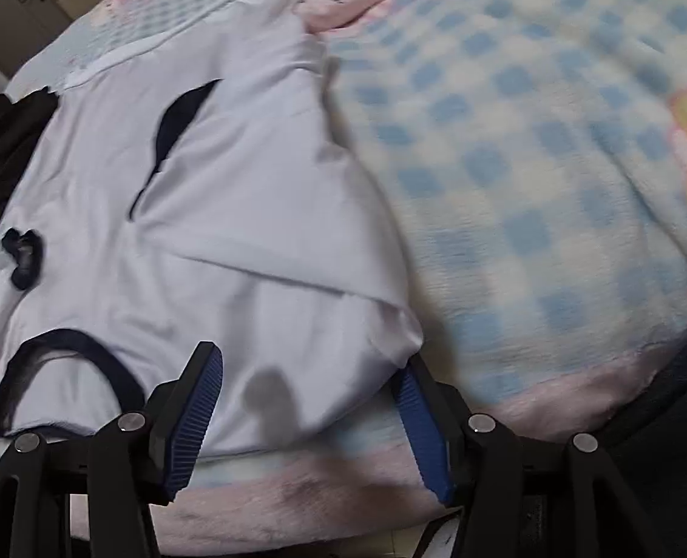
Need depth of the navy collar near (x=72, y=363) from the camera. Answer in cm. 16.1 centimetres
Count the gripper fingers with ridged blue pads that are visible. Two fingers
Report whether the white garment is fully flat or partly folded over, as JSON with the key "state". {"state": "partly folded over"}
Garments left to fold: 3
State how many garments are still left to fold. There are 3 garments left to fold.
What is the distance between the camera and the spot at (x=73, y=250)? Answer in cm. 19.6 centimetres
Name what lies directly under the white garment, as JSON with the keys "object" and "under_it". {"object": "white garment", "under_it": "blue and cream checked blanket"}
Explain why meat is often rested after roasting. Resting lets the juices settle back through the meat, so less runs out when it is cut.
